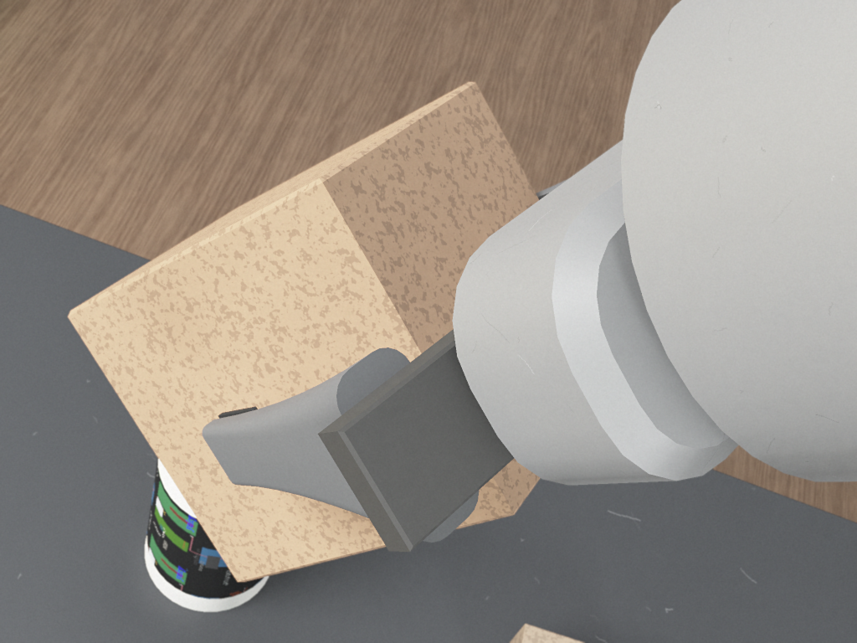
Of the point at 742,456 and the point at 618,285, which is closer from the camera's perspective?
the point at 618,285

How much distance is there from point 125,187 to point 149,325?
155.7 centimetres

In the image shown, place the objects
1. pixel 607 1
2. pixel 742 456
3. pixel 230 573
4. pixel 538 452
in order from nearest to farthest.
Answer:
pixel 538 452, pixel 230 573, pixel 742 456, pixel 607 1

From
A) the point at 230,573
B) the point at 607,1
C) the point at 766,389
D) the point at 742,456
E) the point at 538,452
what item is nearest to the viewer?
the point at 766,389

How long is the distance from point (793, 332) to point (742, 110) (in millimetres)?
23

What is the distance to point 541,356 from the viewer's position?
0.455 feet

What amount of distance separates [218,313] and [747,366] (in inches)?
4.71

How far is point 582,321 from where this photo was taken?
0.442 feet

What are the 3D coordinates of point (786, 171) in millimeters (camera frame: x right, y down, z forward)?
(35, -15, 116)

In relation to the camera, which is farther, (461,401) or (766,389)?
(461,401)

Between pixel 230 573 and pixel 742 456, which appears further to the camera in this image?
pixel 742 456

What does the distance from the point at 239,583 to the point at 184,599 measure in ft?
0.099

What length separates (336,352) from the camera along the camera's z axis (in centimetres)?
21.2

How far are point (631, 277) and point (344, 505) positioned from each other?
5.8cm

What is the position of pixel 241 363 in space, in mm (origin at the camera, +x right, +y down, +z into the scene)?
(-35, 8, 225)

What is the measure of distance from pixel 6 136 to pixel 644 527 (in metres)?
1.364

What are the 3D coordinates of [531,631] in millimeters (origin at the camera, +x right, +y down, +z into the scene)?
(47, 141, 538)

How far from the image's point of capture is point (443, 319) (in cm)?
21.1

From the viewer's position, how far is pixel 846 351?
0.386 feet

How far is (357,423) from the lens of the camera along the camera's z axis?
0.146 metres

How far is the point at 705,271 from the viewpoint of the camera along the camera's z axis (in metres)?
0.126

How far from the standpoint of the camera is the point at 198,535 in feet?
1.611

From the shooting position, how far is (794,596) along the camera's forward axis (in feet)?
2.093
